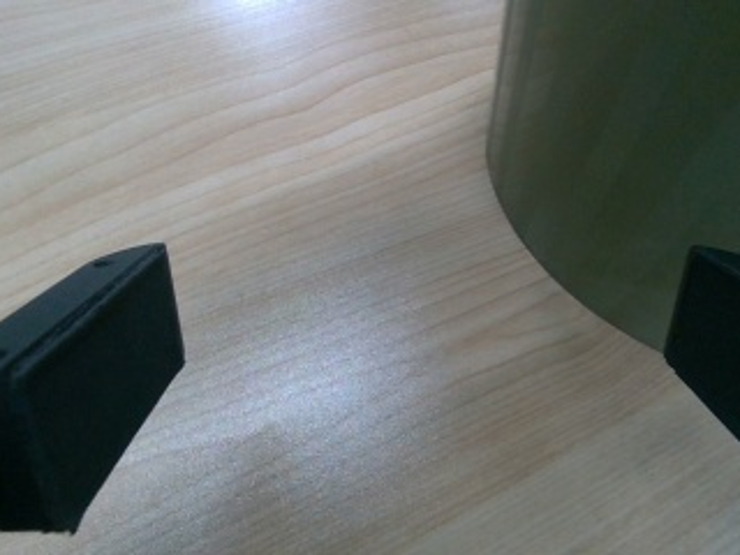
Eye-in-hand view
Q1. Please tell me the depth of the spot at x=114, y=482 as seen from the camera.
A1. The z-distance from the camera to the spot at x=114, y=482 is 0.124 metres.

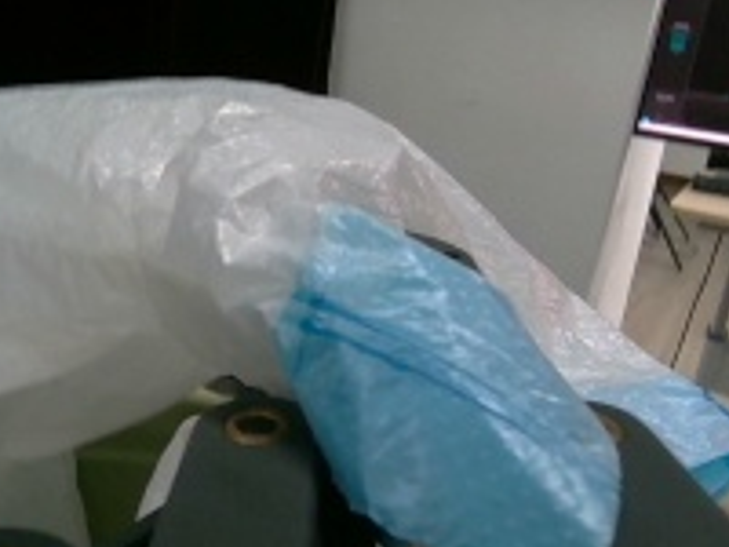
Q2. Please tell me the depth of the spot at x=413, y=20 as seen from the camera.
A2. The z-distance from the camera to the spot at x=413, y=20 is 1.890 metres.

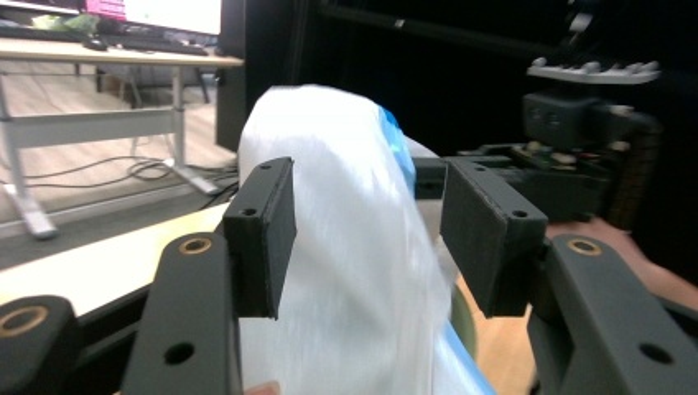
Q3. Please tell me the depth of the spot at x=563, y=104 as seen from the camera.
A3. The z-distance from the camera to the spot at x=563, y=104 is 0.200 metres.

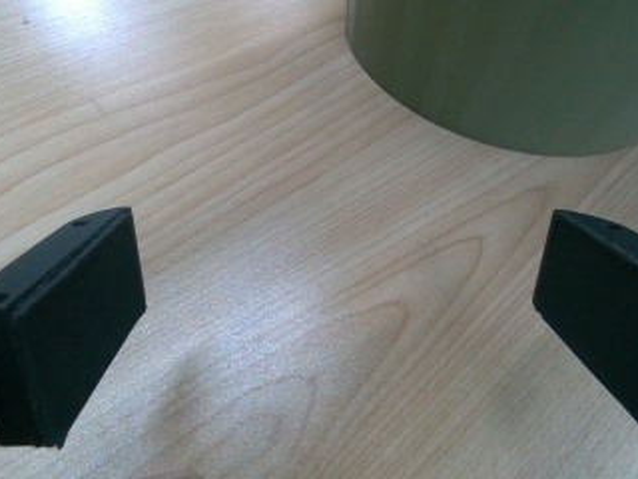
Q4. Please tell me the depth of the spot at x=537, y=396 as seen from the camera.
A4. The z-distance from the camera to the spot at x=537, y=396 is 0.122 metres.

